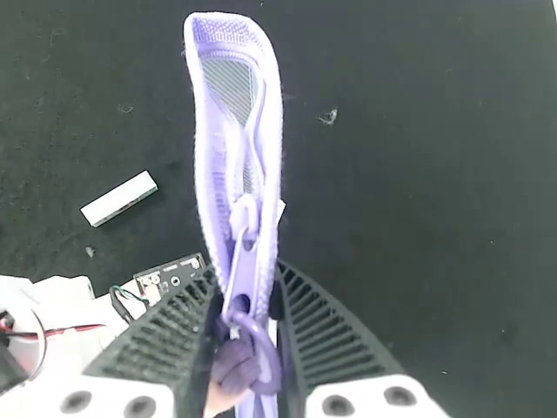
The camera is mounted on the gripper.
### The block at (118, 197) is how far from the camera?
31.8cm

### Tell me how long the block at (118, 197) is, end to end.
6.0cm

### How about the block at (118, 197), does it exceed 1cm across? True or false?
true

